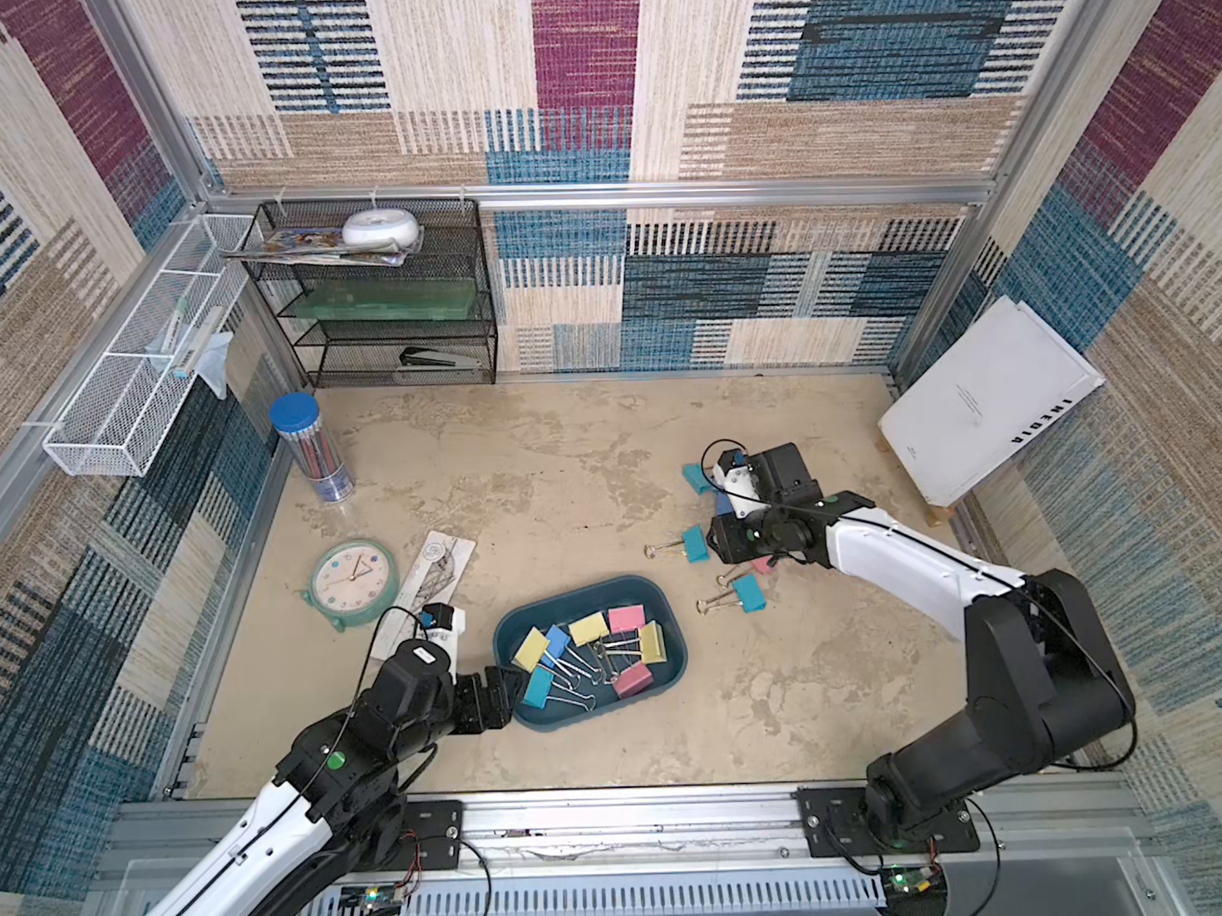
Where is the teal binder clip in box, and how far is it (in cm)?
(540, 681), 84.5 cm
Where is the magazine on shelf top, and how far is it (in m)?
(387, 242), 0.807 m
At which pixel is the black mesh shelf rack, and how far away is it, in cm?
(396, 293), 108.6 cm
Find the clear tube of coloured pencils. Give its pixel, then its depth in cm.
(295, 416), 92.9 cm
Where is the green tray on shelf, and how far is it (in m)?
(388, 301), 0.985 m
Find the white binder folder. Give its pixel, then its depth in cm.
(979, 400), 90.8 cm
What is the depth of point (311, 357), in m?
1.201
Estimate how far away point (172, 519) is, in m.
0.878
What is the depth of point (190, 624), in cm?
91.8
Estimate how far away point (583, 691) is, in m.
0.854
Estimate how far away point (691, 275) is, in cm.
110.6
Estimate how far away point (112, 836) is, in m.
0.757
